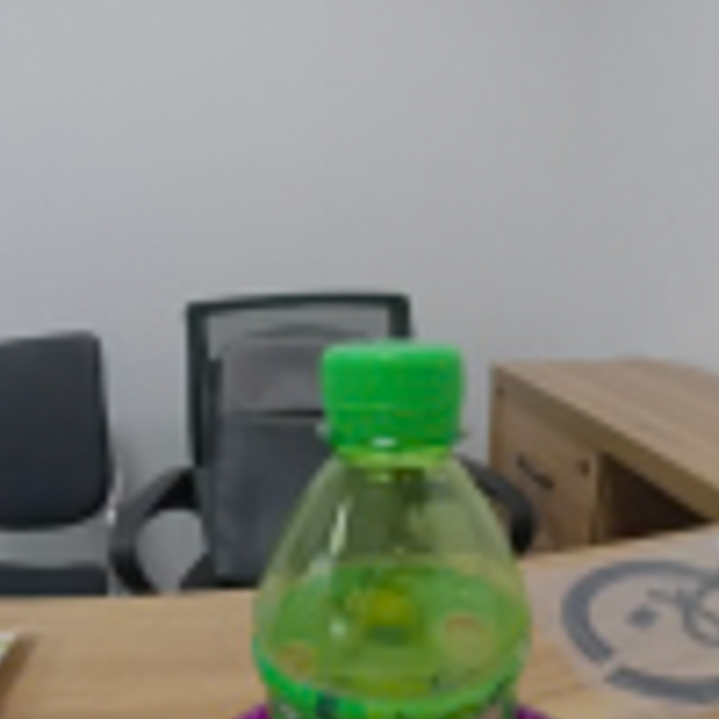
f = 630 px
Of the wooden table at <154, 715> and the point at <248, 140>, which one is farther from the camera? the point at <248, 140>
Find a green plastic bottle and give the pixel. <391, 657>
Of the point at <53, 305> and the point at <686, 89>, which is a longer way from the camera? the point at <53, 305>
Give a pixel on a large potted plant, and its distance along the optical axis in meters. not in frame
